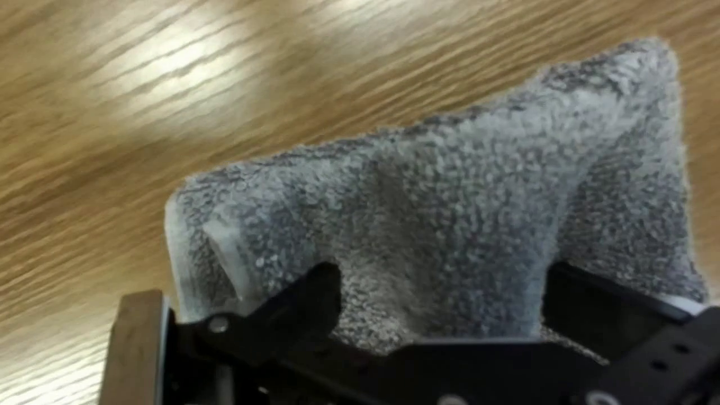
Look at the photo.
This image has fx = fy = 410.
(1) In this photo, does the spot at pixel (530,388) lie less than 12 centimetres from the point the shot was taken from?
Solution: yes
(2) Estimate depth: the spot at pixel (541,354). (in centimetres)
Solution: 9.1 centimetres.
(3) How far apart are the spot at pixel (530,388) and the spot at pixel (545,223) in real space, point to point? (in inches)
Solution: Best guess: 2.5 inches.
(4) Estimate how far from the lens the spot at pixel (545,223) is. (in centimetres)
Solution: Roughly 13.3 centimetres.
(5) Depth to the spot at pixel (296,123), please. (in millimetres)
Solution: The depth is 149 millimetres.
